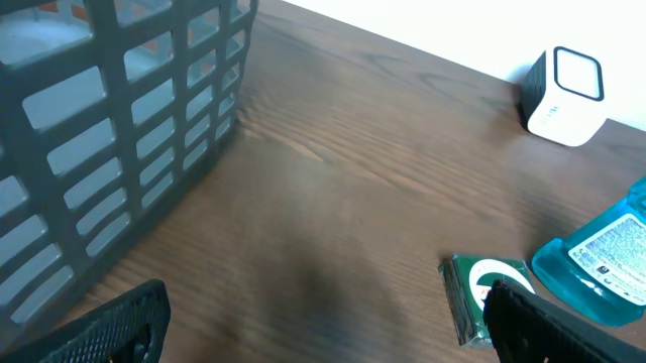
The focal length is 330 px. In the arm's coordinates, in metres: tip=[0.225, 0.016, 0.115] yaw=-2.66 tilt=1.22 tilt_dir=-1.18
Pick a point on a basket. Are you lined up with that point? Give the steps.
Basket: at (122, 69)
Where the gripper would land, going straight down: below the image
Gap right in the image ≈ -0.080 m
Gap up in the image ≈ 0.070 m
Image right, in the arm's axes = (cos(yaw), sin(yaw)) = (cos(-2.66), sin(-2.66)) = (-0.886, -0.463)
Image up, in the arm's axes = (-sin(yaw), cos(yaw)) = (0.463, -0.886)
Move = gap right × image right + gap up × image up = -0.080 × (-0.886, -0.463) + 0.070 × (0.463, -0.886) = (0.103, -0.025) m
Goal = tip + move = (0.225, 0.016) + (0.103, -0.025) = (0.328, -0.009) m
Distance to move = √(0.103² + (-0.025)²) = 0.106 m
Lined up (within 0.02 m)? 0.106 ≥ 0.02, so no
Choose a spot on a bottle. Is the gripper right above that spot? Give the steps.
Bottle: at (588, 266)
Where the gripper would land, going straight down: below the image
Gap right in the image ≈ 0.232 m
Gap up in the image ≈ 0.084 m
Image right, in the arm's axes = (cos(yaw), sin(yaw)) = (cos(-2.66), sin(-2.66)) = (-0.886, -0.463)
Image up, in the arm's axes = (-sin(yaw), cos(yaw)) = (0.463, -0.886)
Move = gap right × image right + gap up × image up = 0.232 × (-0.886, -0.463) + 0.084 × (0.463, -0.886) = (-0.167, -0.182) m
Goal = tip + move = (0.225, 0.016) + (-0.167, -0.182) = (0.058, -0.166) m
Distance to move = √((-0.167)² + (-0.182)²) = 0.247 m
Lined up (within 0.02 m)? 0.247 ≥ 0.02, so no
